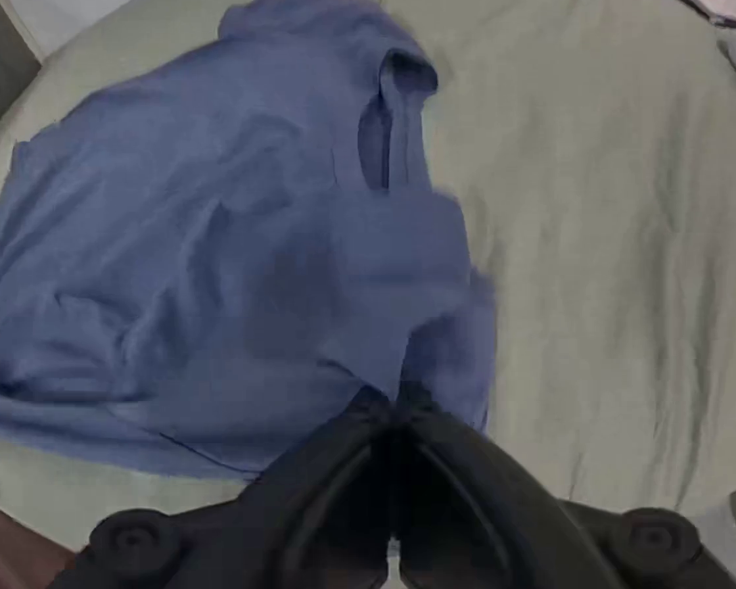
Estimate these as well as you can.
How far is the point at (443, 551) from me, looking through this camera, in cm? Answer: 7.5
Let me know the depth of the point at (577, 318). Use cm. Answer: 17.7
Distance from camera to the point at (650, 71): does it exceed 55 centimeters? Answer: no
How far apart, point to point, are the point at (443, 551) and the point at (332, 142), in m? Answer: 0.241
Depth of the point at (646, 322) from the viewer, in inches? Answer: 6.6
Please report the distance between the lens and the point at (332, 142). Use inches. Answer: 9.6
